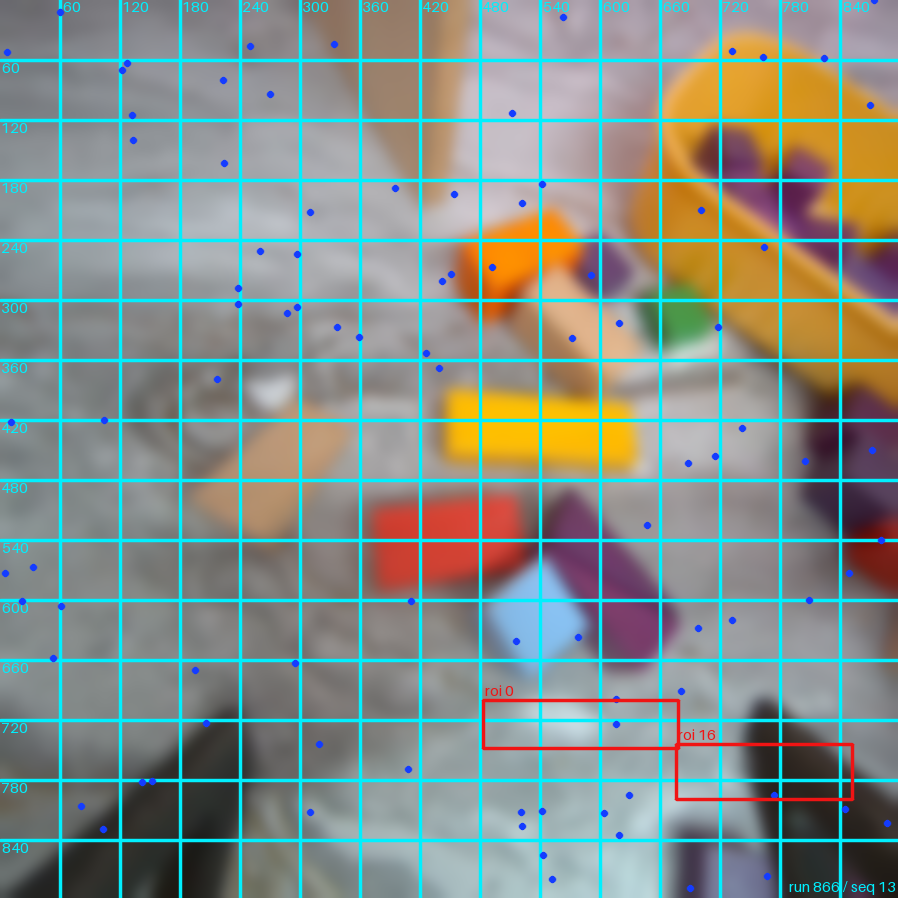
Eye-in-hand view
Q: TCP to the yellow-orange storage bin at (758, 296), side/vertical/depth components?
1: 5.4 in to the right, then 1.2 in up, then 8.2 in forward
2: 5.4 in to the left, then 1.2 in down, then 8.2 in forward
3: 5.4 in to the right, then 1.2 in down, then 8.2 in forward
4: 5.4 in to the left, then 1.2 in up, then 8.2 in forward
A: 1
